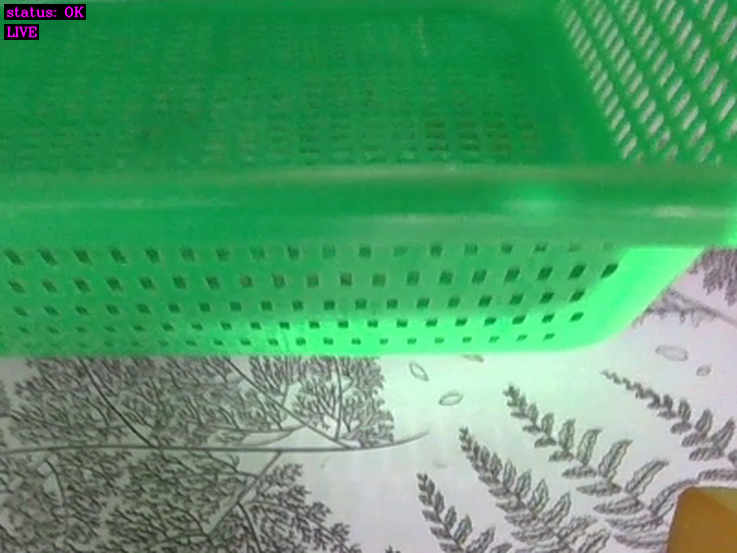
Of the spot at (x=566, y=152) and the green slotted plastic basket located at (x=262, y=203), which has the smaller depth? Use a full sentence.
Between the spot at (x=566, y=152) and the green slotted plastic basket located at (x=262, y=203), the one more in the foreground is the green slotted plastic basket located at (x=262, y=203).

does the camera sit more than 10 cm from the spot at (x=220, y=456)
yes

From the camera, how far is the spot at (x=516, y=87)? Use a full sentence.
In this image, the depth of the spot at (x=516, y=87) is roughly 29.2 cm.

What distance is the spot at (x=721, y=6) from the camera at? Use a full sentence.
Looking through the camera, the spot at (x=721, y=6) is about 20.5 cm away.

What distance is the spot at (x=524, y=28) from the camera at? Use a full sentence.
The spot at (x=524, y=28) sits 32.0 cm from the camera.

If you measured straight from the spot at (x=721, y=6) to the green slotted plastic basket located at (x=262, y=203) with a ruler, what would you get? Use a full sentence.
As the crow flies, the spot at (x=721, y=6) to the green slotted plastic basket located at (x=262, y=203) is 15.8 cm.

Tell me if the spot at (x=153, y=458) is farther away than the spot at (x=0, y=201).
yes

